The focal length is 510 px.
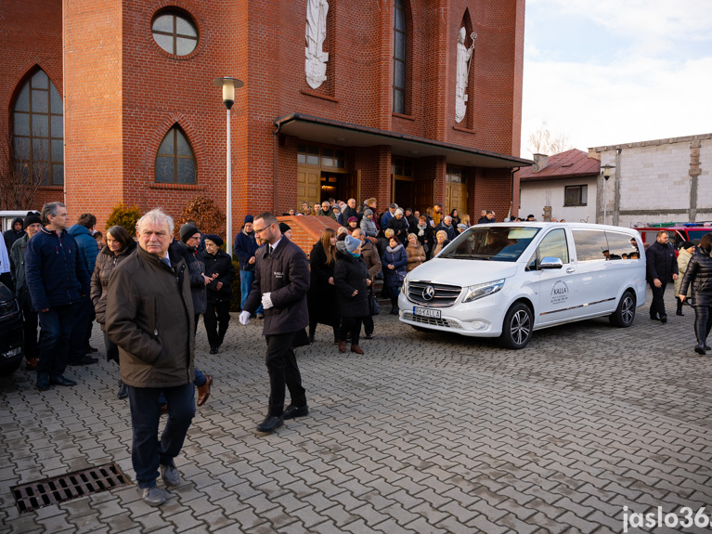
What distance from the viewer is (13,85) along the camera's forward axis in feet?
63.0

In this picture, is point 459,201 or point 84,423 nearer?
point 84,423

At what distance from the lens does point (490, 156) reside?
21039mm

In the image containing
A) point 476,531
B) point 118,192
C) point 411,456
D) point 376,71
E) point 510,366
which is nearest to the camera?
point 476,531

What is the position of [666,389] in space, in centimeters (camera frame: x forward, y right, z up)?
(624, 382, -151)

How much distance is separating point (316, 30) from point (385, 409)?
16.0 metres

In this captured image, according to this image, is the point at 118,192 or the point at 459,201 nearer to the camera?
the point at 118,192

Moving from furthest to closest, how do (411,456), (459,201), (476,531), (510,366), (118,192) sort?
(459,201) > (118,192) > (510,366) > (411,456) > (476,531)

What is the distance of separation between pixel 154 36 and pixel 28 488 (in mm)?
14951

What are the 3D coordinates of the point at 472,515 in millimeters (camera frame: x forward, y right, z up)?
(3344, 767, -1631)

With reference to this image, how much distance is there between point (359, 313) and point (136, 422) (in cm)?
483

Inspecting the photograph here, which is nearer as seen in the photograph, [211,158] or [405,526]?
[405,526]

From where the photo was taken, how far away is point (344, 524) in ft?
10.7

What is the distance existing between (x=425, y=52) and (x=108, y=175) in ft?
44.4

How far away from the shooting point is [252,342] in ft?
29.0

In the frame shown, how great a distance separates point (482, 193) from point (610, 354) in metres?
16.7

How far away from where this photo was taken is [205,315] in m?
7.74

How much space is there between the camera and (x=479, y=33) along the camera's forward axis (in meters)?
23.1

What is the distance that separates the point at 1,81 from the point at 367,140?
1379 centimetres

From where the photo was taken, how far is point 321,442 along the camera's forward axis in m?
4.55

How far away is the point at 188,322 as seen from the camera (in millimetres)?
3629

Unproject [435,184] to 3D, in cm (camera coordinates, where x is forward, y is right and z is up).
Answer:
(2104, 329, 340)

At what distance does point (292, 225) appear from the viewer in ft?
45.9
